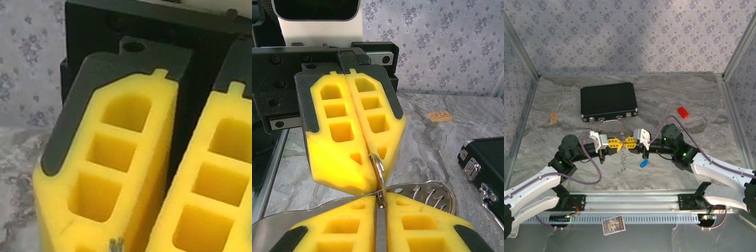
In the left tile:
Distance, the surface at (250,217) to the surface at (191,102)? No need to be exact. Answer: My estimate is 5 centimeters.
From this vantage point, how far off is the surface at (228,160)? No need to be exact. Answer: That's 11 centimeters.
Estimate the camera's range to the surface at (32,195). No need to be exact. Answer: About 56 centimeters.
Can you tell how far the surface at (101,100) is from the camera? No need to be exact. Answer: Close to 12 centimeters.
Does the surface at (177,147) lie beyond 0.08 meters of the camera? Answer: yes
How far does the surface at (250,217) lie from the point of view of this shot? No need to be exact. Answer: About 10 centimeters.
